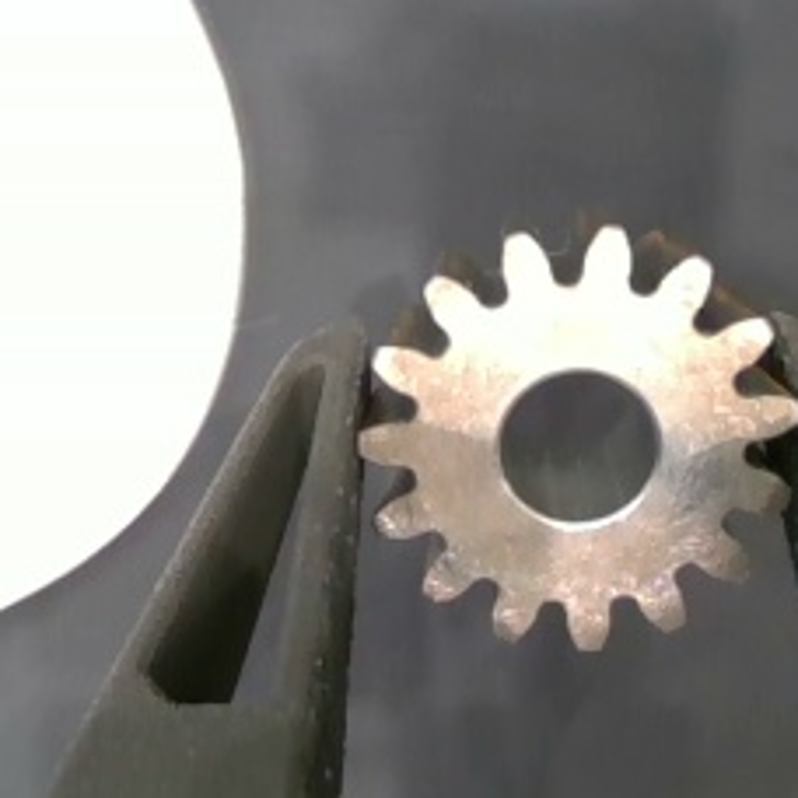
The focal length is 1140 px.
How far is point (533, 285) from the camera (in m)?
0.103
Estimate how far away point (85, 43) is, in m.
0.158
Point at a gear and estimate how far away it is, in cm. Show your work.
Location: (561, 330)
Opposite edges: (552, 600), (613, 230)
Apparent size = sqrt((613 - 552)^2 + (600 - 230)^2) = 375 px
Physical size: about 3.6 cm
Distance = focal length * physical size / apparent size = 1140 * 3.6 / 375 = 10.9 cm
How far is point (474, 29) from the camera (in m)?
0.160
